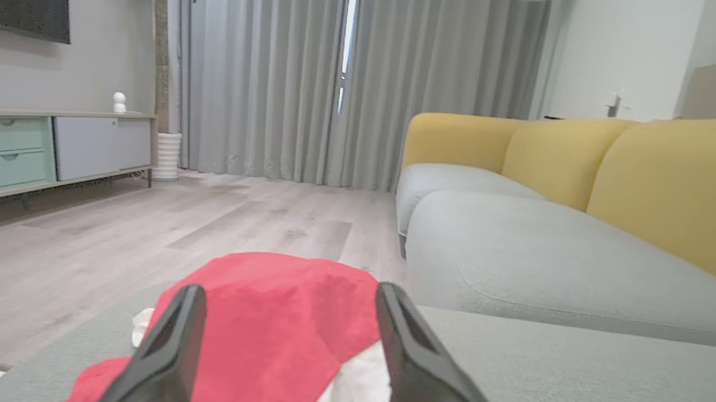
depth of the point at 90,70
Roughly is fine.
Maybe 2.65 m.
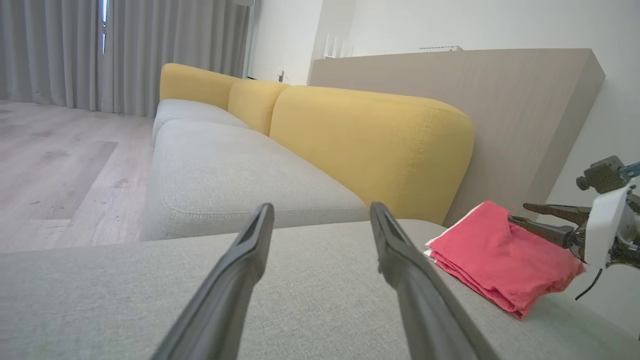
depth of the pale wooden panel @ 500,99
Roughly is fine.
Maybe 0.78 m.
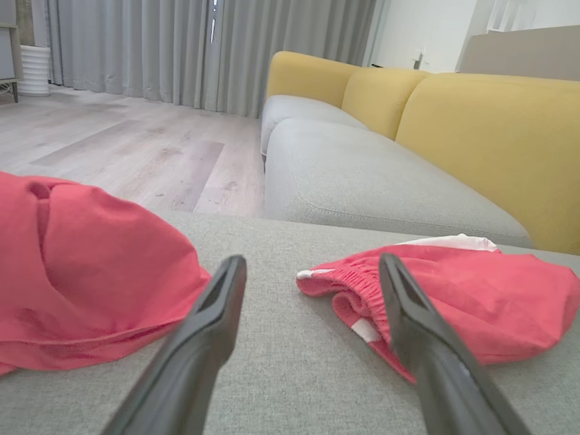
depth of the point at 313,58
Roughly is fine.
Maybe 2.71 m.
